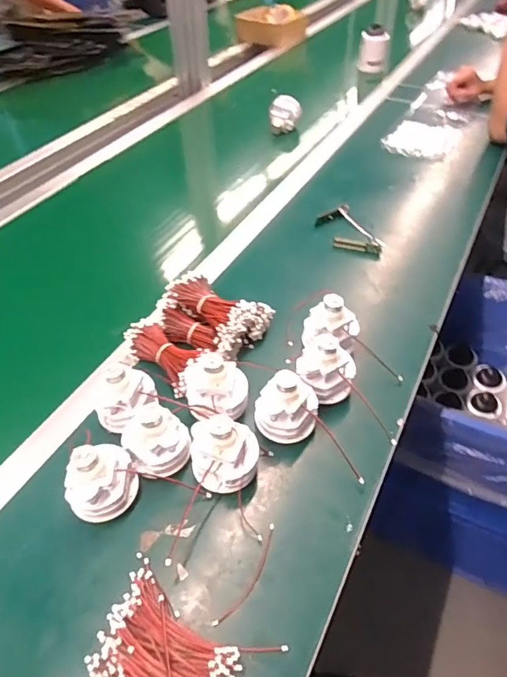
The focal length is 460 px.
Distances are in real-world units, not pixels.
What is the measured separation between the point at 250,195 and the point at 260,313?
138.7 cm

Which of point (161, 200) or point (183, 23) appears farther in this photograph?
point (161, 200)

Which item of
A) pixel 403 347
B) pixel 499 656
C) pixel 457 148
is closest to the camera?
pixel 403 347

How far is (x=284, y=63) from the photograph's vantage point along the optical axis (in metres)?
1.755

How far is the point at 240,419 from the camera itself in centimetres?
56.0

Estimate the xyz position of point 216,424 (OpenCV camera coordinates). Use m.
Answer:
(-0.037, 0.086, 0.468)

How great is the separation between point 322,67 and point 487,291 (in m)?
1.885

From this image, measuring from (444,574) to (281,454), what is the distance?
72.1cm

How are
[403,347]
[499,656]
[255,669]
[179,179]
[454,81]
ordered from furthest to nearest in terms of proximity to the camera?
1. [179,179]
2. [454,81]
3. [499,656]
4. [403,347]
5. [255,669]

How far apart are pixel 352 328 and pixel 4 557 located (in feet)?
1.554

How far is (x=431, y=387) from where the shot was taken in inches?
42.06

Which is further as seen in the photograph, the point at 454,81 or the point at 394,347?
the point at 454,81

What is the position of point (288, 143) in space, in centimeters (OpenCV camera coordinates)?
(9.0, -49.9, 119.0)

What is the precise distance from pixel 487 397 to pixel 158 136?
1.262 m

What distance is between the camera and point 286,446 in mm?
538

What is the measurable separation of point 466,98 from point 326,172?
1.965ft

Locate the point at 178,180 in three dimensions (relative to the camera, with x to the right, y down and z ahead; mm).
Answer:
(-261, -553, 1623)

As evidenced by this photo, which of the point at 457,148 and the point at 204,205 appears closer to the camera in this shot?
the point at 457,148

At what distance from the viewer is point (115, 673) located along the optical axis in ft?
1.276

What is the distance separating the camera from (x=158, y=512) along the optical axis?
1.642 feet

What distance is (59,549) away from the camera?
46.6 centimetres

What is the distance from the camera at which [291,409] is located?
513mm

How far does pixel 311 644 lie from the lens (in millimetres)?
410
